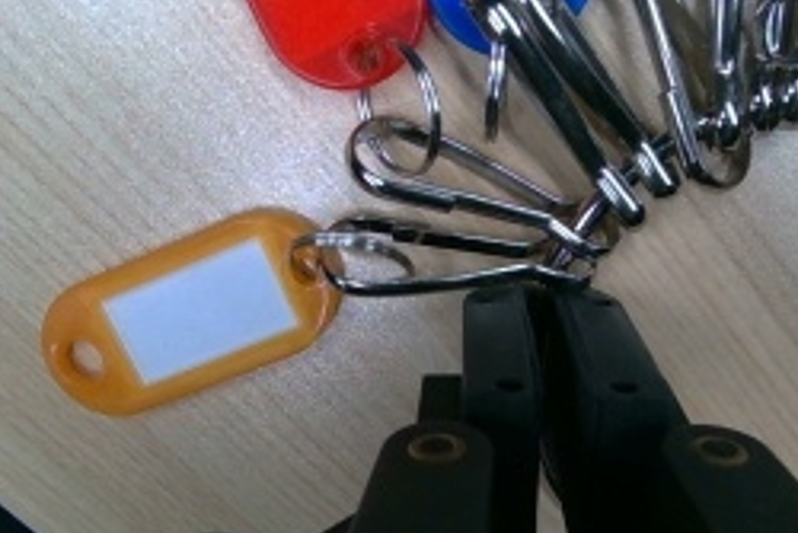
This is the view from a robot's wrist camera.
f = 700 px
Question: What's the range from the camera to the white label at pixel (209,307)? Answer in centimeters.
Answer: About 10.2 centimeters.

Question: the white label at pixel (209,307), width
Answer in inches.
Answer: About 0.6 inches.

